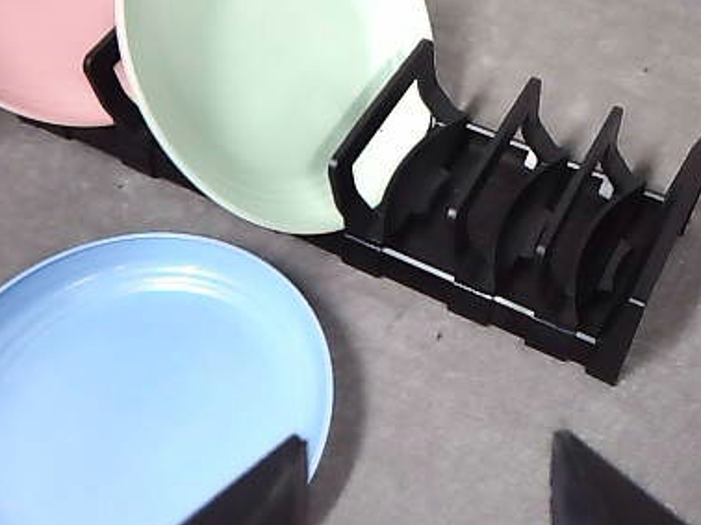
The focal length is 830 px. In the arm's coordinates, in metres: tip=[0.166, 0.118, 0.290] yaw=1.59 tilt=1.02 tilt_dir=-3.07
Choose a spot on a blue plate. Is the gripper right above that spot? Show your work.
Blue plate: at (115, 412)
Where the gripper would land: below the image
Gap right in the image ≈ -0.172 m
Gap up in the image ≈ 0.138 m
Image right, in the arm's axes = (cos(yaw), sin(yaw)) = (cos(1.59), sin(1.59)) = (-0.019, 1.000)
Image up, in the arm's axes = (-sin(yaw), cos(yaw)) = (-1.000, -0.019)
Move = gap right * image right + gap up * image up = -0.172 * (-0.019, 1.000) + 0.138 * (-1.000, -0.019) = (-0.135, -0.175) m
Goal = tip + move = (0.166, 0.118) + (-0.135, -0.175) = (0.031, -0.057) m
Length of the move = sqrt((-0.135)^2 + (-0.175)^2) = 0.221 m
Lined up (within 0.02 m)? 0.221 >= 0.02, so no
